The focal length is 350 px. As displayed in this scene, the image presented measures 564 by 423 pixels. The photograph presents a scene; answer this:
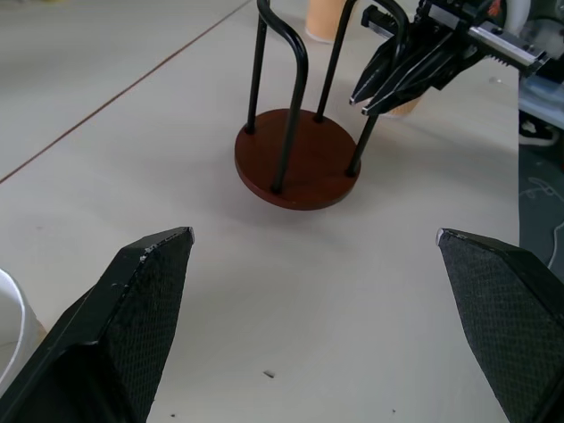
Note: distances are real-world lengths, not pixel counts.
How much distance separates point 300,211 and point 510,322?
0.207 metres

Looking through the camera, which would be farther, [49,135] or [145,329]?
[49,135]

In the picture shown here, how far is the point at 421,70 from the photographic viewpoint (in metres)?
0.201

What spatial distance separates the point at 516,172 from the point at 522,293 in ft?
1.189

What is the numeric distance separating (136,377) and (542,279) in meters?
0.081

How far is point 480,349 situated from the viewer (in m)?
0.081

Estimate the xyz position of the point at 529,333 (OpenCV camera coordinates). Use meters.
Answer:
(0.047, 0.023, 0.066)

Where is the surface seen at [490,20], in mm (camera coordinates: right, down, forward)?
(121, -111, 202)

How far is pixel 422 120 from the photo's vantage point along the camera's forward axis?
0.382 meters

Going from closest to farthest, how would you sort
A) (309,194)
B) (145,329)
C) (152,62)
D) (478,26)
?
(145,329) < (478,26) < (309,194) < (152,62)

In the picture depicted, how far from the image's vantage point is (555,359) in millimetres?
60

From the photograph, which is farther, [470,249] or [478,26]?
[478,26]

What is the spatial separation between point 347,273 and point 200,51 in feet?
0.944

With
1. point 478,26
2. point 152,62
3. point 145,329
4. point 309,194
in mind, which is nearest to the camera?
point 145,329

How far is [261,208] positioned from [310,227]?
0.131 ft

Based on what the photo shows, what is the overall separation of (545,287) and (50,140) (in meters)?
0.314

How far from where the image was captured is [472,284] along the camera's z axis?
85 mm

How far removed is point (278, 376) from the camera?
0.671 ft

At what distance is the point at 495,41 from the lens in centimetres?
19.1

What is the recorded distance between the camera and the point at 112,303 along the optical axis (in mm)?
61

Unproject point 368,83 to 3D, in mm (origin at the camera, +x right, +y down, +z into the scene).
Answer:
(54, -81, 222)

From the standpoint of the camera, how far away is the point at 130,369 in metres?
0.063

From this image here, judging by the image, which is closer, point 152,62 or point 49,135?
point 49,135
